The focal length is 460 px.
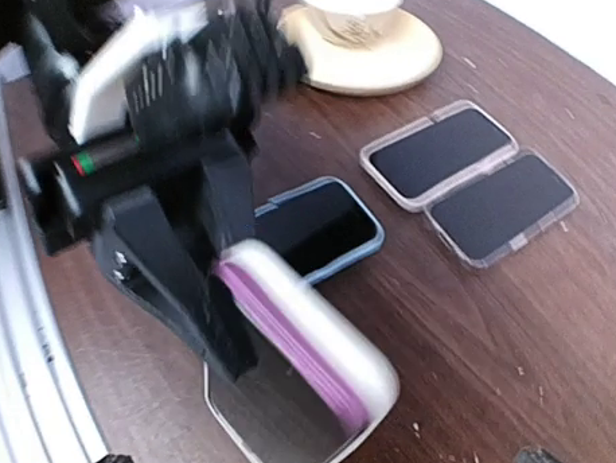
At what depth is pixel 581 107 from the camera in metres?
0.475

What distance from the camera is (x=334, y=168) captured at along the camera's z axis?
1.350 feet

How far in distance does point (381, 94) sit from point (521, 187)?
0.594 feet

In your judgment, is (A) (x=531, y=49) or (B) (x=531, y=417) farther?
(A) (x=531, y=49)

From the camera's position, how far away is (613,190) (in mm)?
398

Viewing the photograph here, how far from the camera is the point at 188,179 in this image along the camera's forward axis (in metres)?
0.166

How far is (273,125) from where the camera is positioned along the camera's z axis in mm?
445

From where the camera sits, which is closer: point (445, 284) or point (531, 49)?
point (445, 284)

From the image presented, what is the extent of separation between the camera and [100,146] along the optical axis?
0.488 ft

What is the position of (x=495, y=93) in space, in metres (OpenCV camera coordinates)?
(0.216, -0.160, 0.481)

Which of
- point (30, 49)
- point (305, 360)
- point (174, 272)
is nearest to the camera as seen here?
point (305, 360)

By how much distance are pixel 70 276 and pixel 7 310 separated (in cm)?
6.7

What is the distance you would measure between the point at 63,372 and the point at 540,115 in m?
0.532

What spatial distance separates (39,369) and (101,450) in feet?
0.278

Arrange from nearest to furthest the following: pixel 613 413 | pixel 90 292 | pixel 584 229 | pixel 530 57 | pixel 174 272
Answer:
pixel 174 272 → pixel 613 413 → pixel 90 292 → pixel 584 229 → pixel 530 57

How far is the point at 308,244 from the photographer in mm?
353

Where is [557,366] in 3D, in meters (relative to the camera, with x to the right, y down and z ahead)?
(0.188, 0.101, 0.298)

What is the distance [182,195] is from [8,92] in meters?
0.525

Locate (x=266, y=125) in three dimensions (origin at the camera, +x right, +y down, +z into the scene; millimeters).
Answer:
(-41, -105, 445)

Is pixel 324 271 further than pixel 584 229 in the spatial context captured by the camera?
No

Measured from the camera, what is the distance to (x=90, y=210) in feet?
0.460

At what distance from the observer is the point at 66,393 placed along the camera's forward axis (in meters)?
0.291

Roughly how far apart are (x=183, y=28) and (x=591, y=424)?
0.349 meters
